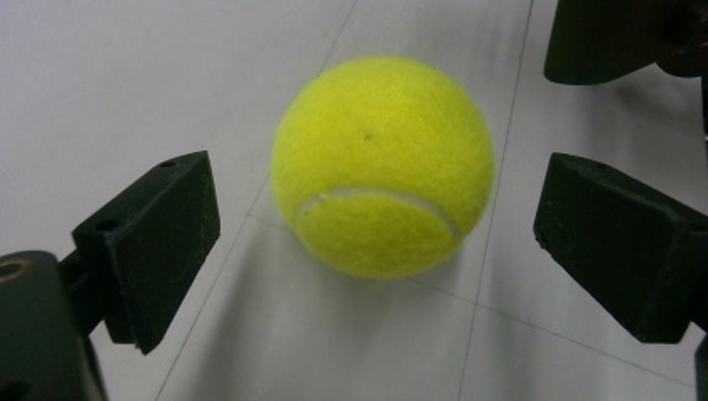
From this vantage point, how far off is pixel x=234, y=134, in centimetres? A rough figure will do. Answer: 15 centimetres.
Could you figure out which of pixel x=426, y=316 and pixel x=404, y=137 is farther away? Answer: Pixel x=426, y=316.
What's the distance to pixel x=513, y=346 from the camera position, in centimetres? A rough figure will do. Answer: 13 centimetres.
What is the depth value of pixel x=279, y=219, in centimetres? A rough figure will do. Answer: 14 centimetres.
